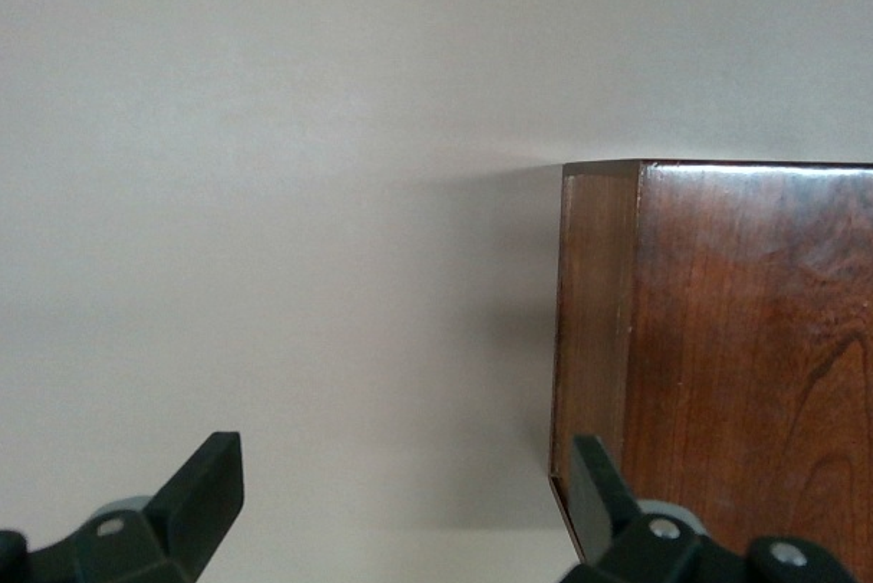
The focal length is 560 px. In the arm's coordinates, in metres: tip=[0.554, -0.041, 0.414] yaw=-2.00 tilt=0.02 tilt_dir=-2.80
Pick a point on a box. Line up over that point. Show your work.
Box: pixel (752, 363)
Where the gripper would land: (424, 271)
Gap right in the picture ≈ 0.229 m
Gap up in the picture ≈ -0.041 m
Picture right, in the arm's axes = (cos(yaw), sin(yaw)) = (cos(-2.00), sin(-2.00)) = (-0.416, -0.909)
Picture up, in the arm's axes = (-sin(yaw), cos(yaw)) = (0.909, -0.416)
Move = gap right · picture right + gap up · picture up = 0.229 · (-0.416, -0.909) + (-0.041) · (0.909, -0.416) = (-0.133, -0.191) m
Goal = tip + move = (0.554, -0.041) + (-0.133, -0.191) = (0.421, -0.232) m
Length of the move = √((-0.133)² + (-0.191)²) = 0.233 m
Lined up before moving (within 0.02 m)? 0.233 ≥ 0.02, so no
